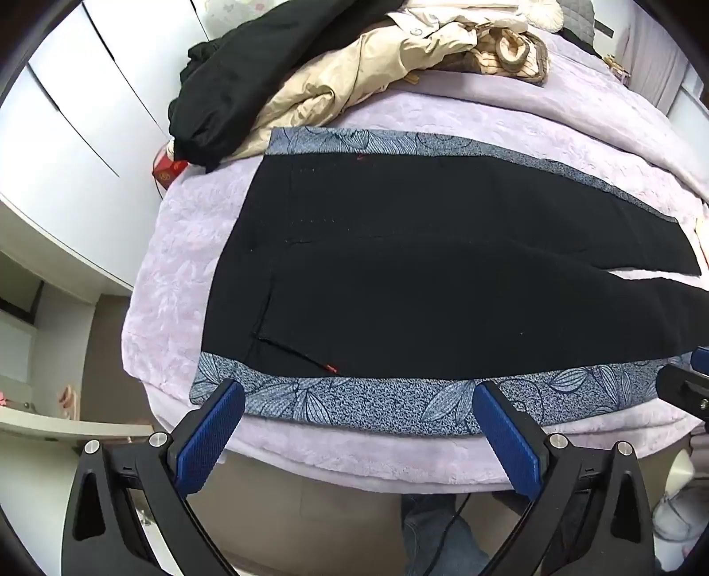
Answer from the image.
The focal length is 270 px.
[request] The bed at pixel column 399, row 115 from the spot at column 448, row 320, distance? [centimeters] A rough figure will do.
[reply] about 33 cm
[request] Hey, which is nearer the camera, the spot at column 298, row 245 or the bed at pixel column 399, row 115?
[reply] the spot at column 298, row 245
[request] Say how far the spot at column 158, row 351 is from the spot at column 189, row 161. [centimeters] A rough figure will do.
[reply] about 31 cm
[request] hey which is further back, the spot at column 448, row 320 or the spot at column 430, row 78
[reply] the spot at column 430, row 78
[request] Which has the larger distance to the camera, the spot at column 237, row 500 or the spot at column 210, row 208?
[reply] the spot at column 237, row 500
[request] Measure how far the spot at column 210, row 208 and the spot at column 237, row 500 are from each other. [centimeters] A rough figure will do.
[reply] about 98 cm
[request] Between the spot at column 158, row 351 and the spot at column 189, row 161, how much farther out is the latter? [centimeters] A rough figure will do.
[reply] about 8 cm
